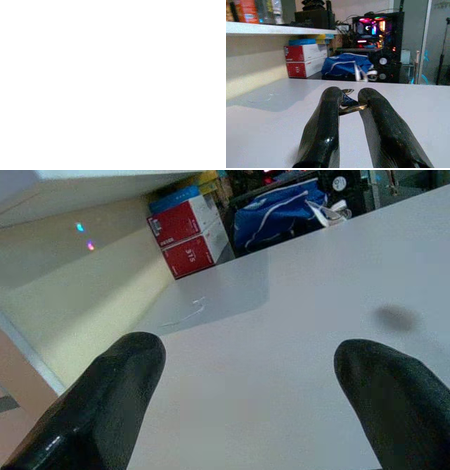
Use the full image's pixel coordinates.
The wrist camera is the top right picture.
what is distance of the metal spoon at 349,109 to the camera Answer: ~8.8 centimetres
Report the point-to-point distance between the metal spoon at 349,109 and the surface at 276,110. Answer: ~47.1 centimetres
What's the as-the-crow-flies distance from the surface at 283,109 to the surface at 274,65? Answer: ~44.8 centimetres
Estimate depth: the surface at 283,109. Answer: ~49.9 centimetres
